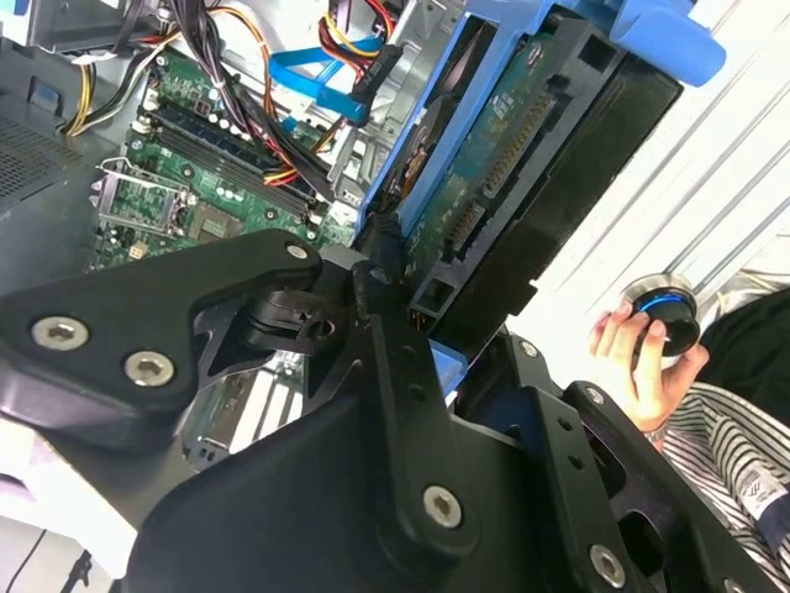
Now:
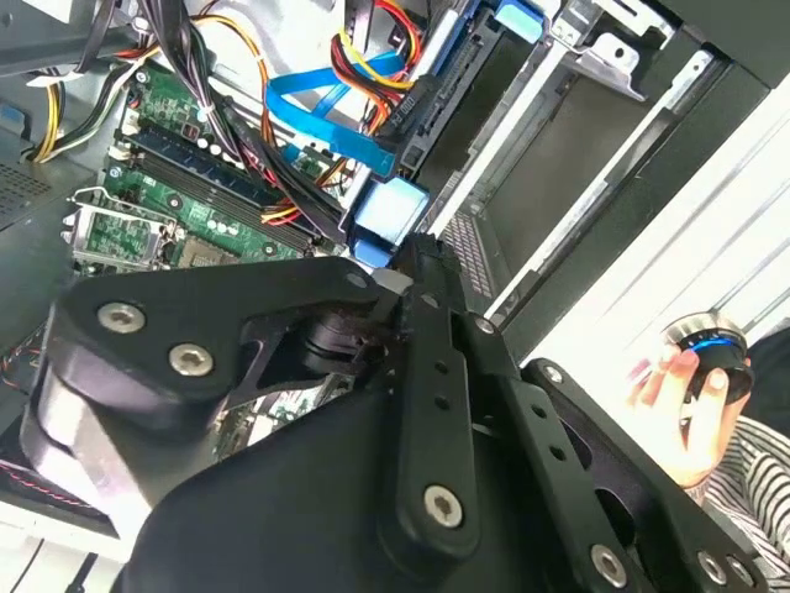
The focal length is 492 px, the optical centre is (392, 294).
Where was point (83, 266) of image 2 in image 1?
[105, 230]
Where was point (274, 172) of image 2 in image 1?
[275, 140]
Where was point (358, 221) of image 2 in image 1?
[344, 171]
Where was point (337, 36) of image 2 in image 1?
[323, 19]
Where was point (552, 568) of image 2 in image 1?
on the gripper
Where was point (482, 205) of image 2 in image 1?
hidden
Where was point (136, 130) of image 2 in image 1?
[156, 106]
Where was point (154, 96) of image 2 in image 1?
[172, 78]
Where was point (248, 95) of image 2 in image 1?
[253, 77]
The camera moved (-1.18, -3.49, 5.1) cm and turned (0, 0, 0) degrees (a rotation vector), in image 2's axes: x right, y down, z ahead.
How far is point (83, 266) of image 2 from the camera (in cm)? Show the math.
Same point in image 1: (105, 230)
Lens distortion: small
Without the rotation = (105, 230) rotated by (0, 0, 0) degrees = (105, 230)
Parallax in y = 230 - 266 = -36 px
Pixels from centre = 230 - 294 = -64 px
Depth = (focal length * move down - pixels from centre * move ahead) / parallax = (492 * (-3.49) - (-64) * 5.1) / (-36) = (-1717.08 - (-326.4)) / (-36) = -1390.68 / (-36) = 38.6 cm
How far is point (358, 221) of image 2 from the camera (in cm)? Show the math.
Same point in image 1: (344, 171)
Lens distortion: small
Without the rotation = (344, 171) rotated by (0, 0, 0) degrees = (344, 171)
Parallax in y = 171 - 221 = -50 px
Pixels from centre = 171 - 294 = -123 px
Depth = (focal length * move down - pixels from centre * move ahead) / parallax = (492 * (-3.49) - (-123) * 5.1) / (-50) = (-1717.08 - (-627.3)) / (-50) = -1089.78 / (-50) = 21.8 cm
